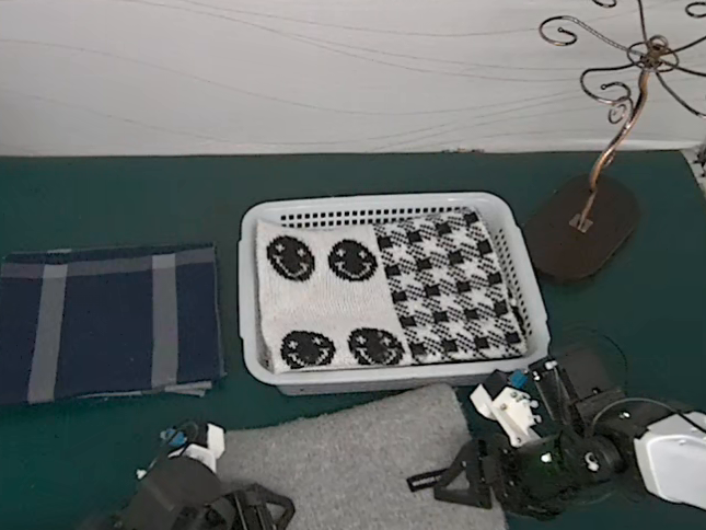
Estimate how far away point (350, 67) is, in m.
1.147
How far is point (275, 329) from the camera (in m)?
0.913
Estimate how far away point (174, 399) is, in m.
0.971
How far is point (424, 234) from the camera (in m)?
1.014
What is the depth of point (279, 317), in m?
0.928
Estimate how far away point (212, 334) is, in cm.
101.0
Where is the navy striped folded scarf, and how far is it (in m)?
(60, 323), 1.013 m
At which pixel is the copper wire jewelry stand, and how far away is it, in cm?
(581, 228), 112.4 cm
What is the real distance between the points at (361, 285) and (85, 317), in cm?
35.4
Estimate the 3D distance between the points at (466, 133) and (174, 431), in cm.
67.6
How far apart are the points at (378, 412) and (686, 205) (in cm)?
61.1
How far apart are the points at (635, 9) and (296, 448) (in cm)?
64.6
